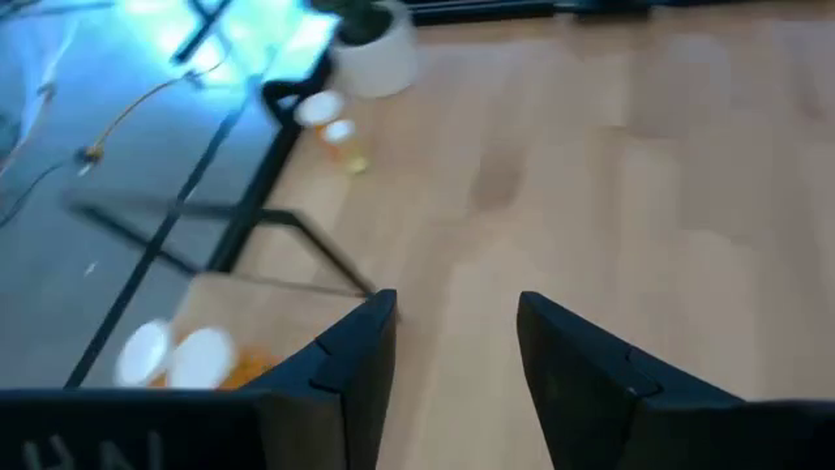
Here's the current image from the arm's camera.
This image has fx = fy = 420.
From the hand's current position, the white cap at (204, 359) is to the left.
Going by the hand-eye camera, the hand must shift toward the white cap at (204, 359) down.
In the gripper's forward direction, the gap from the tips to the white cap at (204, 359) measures 0.139 metres.
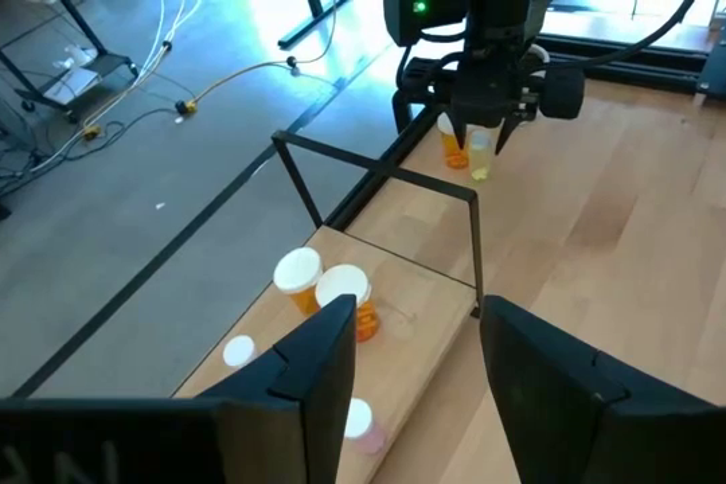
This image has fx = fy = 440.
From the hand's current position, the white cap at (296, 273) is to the left.
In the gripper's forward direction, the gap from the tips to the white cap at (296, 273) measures 0.250 metres.
